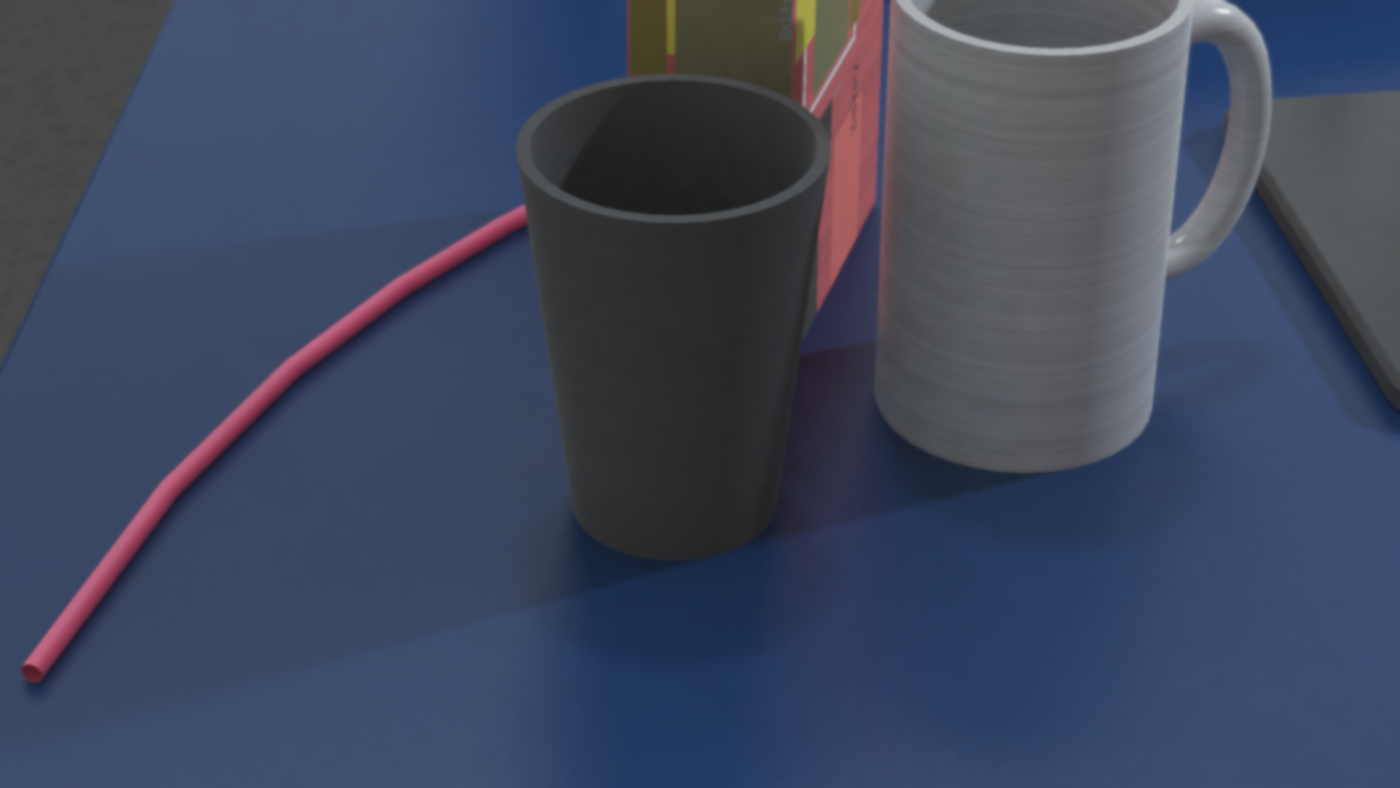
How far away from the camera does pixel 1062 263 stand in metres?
0.659

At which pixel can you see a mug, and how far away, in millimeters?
[1044,216], 652 millimeters

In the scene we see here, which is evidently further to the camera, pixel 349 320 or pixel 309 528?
pixel 349 320

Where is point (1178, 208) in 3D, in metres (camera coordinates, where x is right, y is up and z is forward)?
(0.130, 0.050, 0.797)

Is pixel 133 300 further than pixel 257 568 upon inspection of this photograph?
Yes

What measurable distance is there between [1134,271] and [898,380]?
0.063 m

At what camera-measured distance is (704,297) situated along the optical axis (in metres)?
0.614

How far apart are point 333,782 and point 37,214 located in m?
1.500

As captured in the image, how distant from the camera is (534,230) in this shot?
62.6 cm

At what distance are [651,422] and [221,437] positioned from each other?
0.118 metres

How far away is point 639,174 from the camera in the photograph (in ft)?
2.178

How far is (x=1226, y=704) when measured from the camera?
61.7 centimetres

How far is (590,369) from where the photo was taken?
63.3 cm

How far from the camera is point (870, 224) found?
0.789 m

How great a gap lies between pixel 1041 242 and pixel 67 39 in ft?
5.640

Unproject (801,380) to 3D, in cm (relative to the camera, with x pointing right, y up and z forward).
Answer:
(2.5, 0.3, 72.3)

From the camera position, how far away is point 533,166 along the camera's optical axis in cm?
62.1

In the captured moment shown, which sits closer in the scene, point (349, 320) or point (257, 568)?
point (257, 568)
